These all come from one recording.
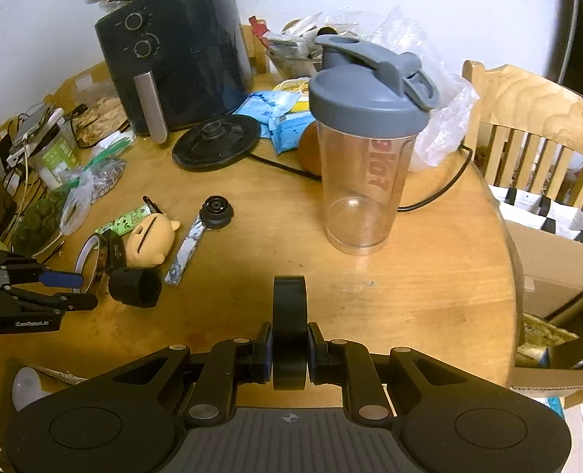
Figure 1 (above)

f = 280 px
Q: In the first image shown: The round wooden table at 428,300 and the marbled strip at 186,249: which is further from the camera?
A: The marbled strip.
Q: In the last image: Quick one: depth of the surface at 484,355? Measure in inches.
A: 8.4 inches.
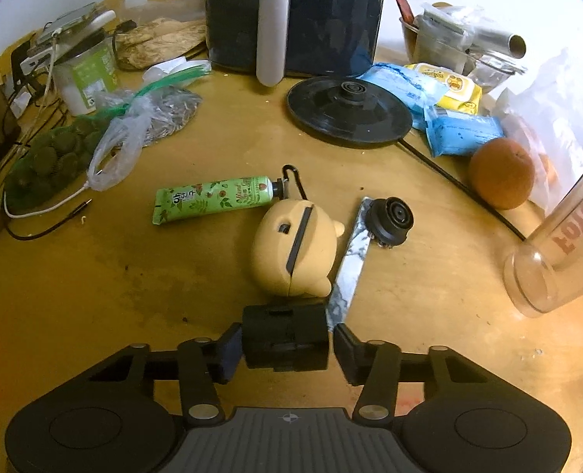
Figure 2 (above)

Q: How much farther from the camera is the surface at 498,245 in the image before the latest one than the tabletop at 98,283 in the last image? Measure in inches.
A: 3.6 inches.
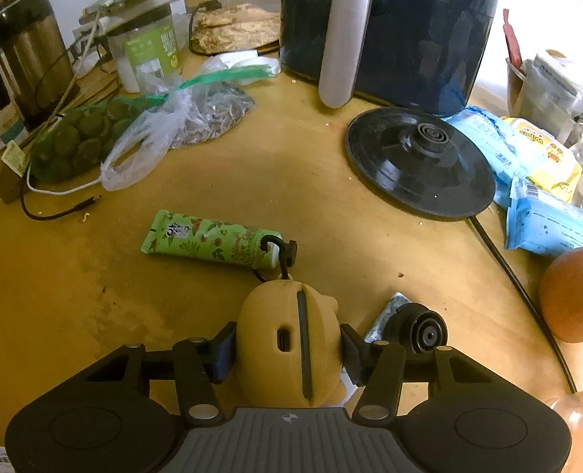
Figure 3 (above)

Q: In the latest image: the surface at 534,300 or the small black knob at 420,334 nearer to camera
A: The small black knob at 420,334.
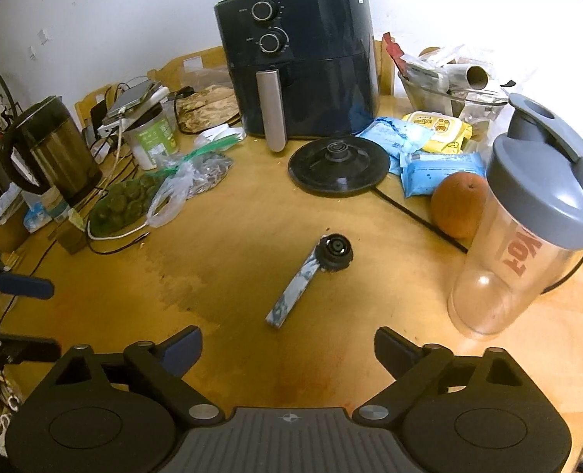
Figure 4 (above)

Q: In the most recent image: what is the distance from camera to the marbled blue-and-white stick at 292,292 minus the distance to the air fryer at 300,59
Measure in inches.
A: -3.8 inches.
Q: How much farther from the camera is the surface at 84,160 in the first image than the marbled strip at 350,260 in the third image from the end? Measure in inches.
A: 12.4 inches.
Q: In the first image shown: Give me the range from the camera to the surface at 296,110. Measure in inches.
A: 17.9 inches.
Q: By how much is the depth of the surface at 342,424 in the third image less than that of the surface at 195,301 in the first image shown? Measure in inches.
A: 9.3 inches.
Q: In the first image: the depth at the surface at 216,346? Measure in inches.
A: 3.5 inches.
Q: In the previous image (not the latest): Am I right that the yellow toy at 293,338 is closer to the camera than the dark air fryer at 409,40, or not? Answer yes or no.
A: Yes.
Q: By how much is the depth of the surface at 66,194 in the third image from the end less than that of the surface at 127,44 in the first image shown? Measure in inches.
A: 4.1 inches.
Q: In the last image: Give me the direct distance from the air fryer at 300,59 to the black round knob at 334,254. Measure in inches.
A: 11.9 inches.
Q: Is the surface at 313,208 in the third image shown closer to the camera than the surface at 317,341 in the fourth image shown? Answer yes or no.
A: Yes.
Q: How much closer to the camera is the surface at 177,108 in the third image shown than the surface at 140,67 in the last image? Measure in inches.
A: 24.0 inches.
